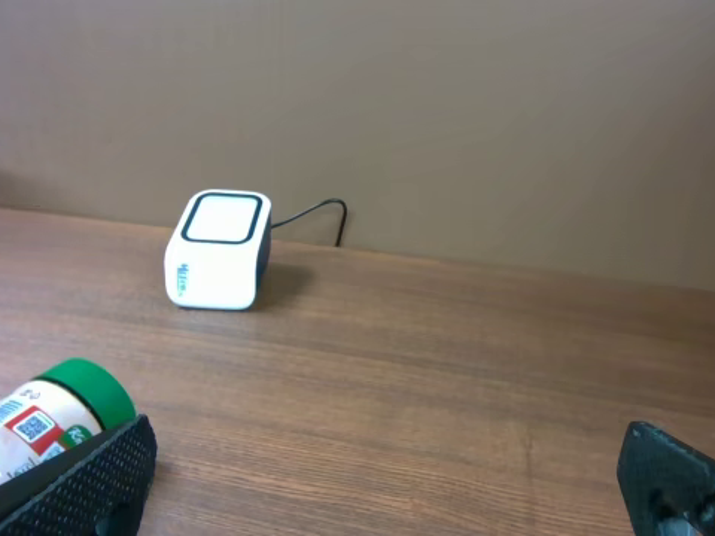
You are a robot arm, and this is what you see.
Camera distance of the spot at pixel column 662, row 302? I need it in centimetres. roughly 54.9cm
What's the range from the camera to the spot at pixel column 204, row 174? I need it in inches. roughly 25.3in
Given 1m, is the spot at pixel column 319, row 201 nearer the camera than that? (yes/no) yes
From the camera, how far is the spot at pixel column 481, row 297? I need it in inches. roughly 21.4in
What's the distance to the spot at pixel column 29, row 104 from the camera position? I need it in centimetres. roughly 64.6cm
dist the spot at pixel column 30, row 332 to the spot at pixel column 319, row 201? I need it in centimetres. roughly 33.6cm
